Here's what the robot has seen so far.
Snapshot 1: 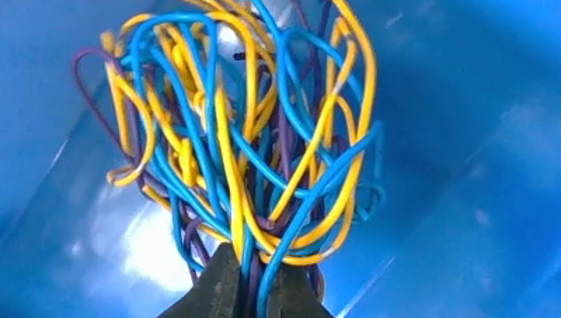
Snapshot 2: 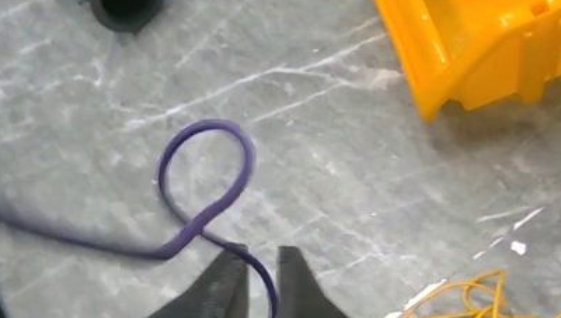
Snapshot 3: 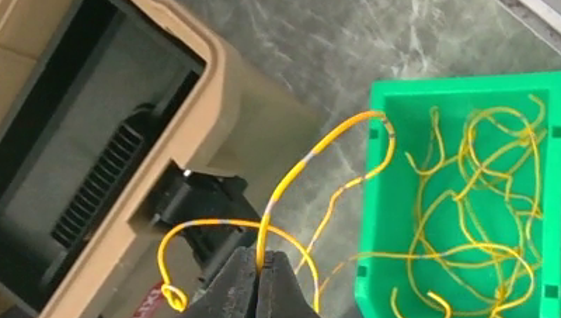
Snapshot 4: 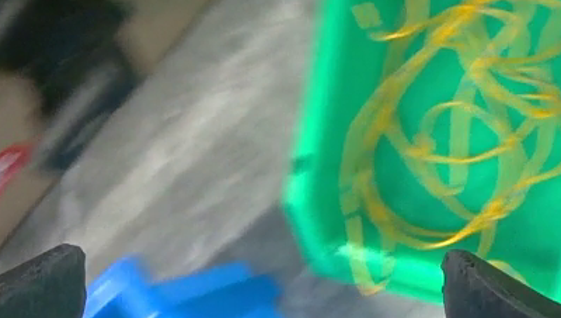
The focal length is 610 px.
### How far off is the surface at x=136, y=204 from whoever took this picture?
39 cm

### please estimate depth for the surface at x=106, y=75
21 cm

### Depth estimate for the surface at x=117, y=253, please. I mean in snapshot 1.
25 cm

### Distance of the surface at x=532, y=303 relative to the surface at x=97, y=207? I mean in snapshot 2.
25 cm

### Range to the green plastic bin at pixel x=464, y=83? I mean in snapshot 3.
37 cm

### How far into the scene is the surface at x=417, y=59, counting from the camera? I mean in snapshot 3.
47 cm

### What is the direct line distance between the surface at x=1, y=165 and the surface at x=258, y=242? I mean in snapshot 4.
15 cm

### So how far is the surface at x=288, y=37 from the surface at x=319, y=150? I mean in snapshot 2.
8 cm

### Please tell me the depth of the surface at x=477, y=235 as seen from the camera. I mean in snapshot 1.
22 cm

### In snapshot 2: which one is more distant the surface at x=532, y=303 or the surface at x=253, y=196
the surface at x=253, y=196

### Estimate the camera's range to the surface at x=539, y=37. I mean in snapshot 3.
43 cm

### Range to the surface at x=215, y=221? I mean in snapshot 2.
35 cm

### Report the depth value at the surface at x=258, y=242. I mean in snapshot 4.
35 cm

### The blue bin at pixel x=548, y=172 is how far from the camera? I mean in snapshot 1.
21 cm

